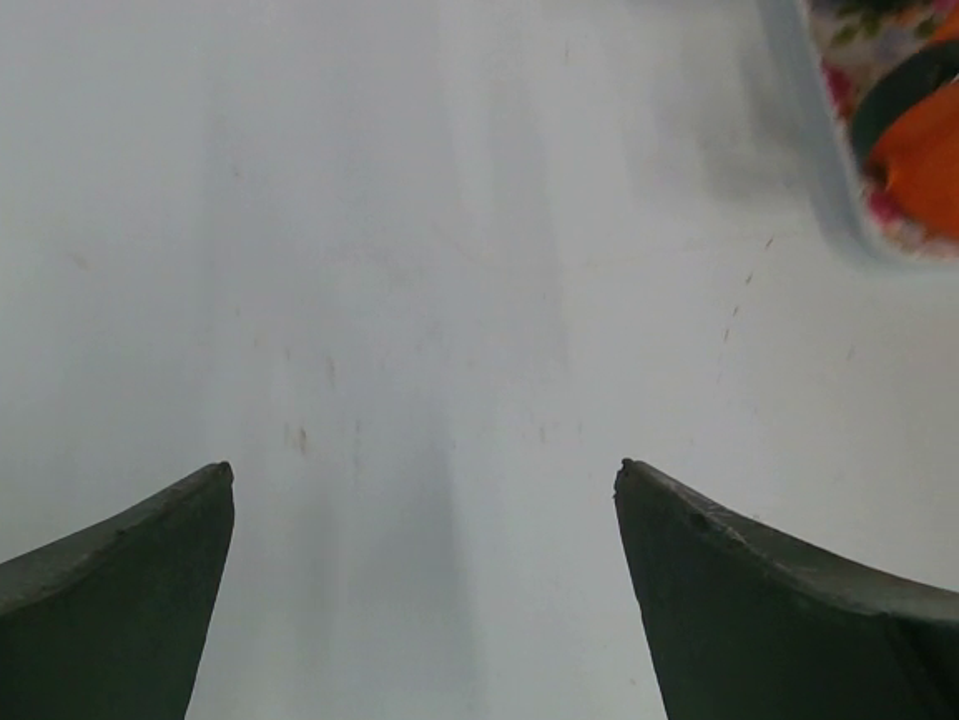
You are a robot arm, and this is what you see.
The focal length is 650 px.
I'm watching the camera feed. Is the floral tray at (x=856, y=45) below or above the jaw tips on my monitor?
Above
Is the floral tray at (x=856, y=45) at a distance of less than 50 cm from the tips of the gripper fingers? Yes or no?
Yes
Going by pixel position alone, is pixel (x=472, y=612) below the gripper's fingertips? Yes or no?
Yes
